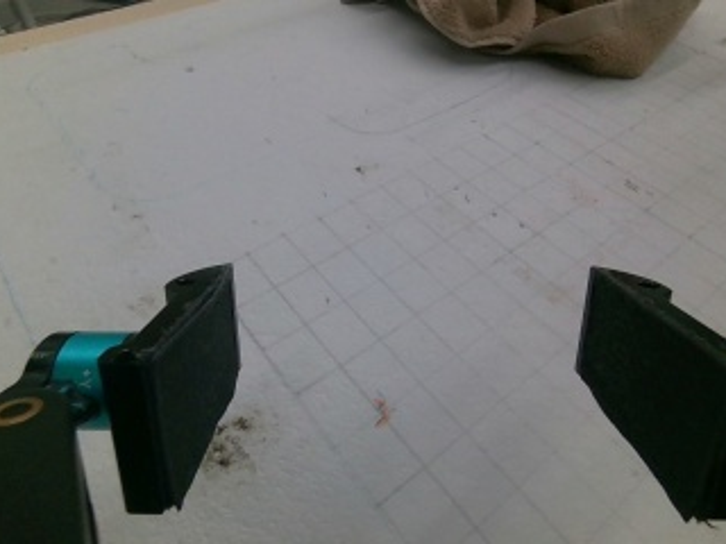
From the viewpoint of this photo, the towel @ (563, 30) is 13 inches away.
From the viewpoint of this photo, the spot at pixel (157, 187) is 10 inches away.
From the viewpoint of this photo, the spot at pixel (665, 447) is 3 inches away.
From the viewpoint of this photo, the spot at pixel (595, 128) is 12 inches away.
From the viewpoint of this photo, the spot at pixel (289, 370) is 7 inches away.
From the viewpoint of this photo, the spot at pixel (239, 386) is 7 inches away.
